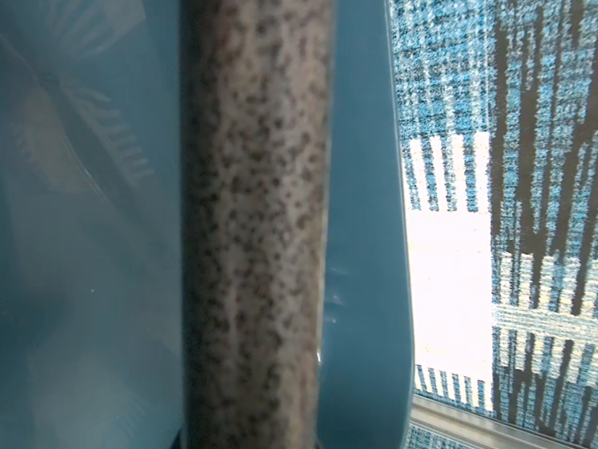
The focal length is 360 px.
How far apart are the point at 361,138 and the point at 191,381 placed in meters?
0.143

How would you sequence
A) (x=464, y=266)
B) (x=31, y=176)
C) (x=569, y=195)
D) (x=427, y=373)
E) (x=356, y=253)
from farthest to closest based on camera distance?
(x=427, y=373) → (x=464, y=266) → (x=569, y=195) → (x=356, y=253) → (x=31, y=176)

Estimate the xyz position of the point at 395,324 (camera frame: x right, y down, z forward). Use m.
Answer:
(0.050, 0.051, 0.202)

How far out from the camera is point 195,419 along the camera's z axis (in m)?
0.053

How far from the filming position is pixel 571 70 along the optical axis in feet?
0.723

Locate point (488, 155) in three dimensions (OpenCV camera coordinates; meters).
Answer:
(0.129, -0.045, 0.271)

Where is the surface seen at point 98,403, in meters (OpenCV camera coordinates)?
(-0.075, 0.063, 0.124)

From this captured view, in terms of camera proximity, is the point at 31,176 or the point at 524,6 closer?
the point at 31,176

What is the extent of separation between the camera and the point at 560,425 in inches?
18.14

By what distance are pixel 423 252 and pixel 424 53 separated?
0.575 feet

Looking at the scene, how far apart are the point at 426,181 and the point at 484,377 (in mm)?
284

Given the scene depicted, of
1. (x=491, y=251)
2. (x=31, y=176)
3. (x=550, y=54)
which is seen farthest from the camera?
(x=491, y=251)

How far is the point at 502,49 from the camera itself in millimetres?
223

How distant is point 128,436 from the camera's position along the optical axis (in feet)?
0.444

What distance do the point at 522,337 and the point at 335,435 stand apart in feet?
0.812

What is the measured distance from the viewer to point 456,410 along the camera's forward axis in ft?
1.764

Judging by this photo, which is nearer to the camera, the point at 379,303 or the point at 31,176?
the point at 31,176

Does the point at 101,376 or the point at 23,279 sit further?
the point at 101,376

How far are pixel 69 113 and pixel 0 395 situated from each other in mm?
85

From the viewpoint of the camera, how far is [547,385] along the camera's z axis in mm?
422

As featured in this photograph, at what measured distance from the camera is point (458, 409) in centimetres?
53.7

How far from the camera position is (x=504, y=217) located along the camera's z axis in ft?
0.982

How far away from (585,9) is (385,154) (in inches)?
4.95
